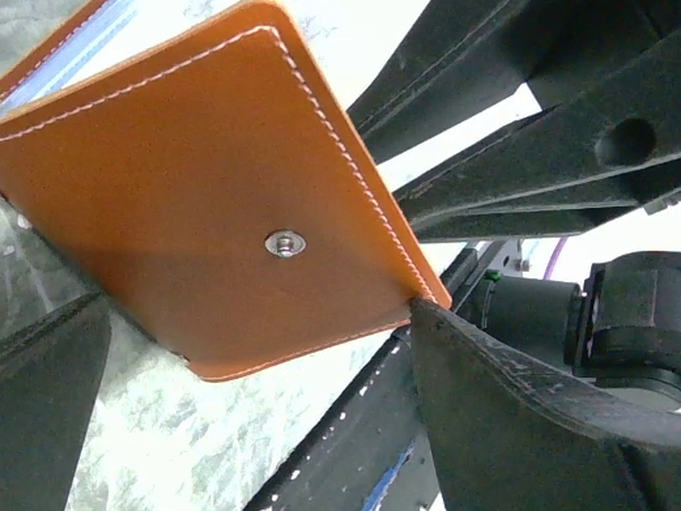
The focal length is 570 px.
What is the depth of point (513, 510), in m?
0.085
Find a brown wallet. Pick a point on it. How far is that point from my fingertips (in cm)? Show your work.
Where the fingertips would meet: pixel (257, 306), depth ≈ 14.9 cm
Brown wallet: pixel (187, 171), depth ≈ 11.2 cm
Forward = object depth - fingertip depth = 11.2 - 14.9 = -3.7 cm
Right of the fingertips ≈ -1.2 cm
Down from the fingertips ≈ -3.1 cm
Total distance = √(forward² + right² + down²) = √((-3.7)² + (-1.2)² + (-3.1)²) = 5.0 cm
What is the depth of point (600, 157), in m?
0.098
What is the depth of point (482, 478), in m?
0.097
